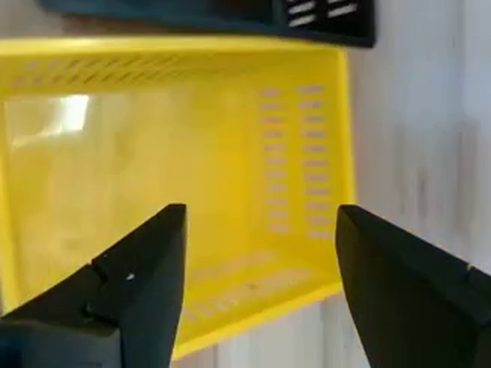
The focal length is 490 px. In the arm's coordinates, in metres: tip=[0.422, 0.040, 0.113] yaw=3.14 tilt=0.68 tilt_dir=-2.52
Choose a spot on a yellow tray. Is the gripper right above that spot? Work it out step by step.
Yellow tray: at (173, 185)
Where the gripper would land: (85, 185)
Offset right in the picture ≈ 0.043 m
Offset up in the picture ≈ -0.002 m
Picture right, in the arm's axes = (cos(yaw), sin(yaw)) = (cos(3.14), sin(3.14)) = (-1.000, 0.002)
Picture up, in the arm's axes = (-sin(yaw), cos(yaw)) = (-0.002, -1.000)
Move = offset right * picture right + offset up * picture up = 0.043 * (-1.000, 0.002) + (-0.002) * (-0.002, -1.000) = (-0.043, 0.002) m
Target = tip + move = (0.422, 0.040) + (-0.043, 0.002) = (0.379, 0.042) m
Length of the move = sqrt((-0.043)^2 + 0.002^2) = 0.043 m
Lined up (within 0.02 m)? 0.043 >= 0.02, so no
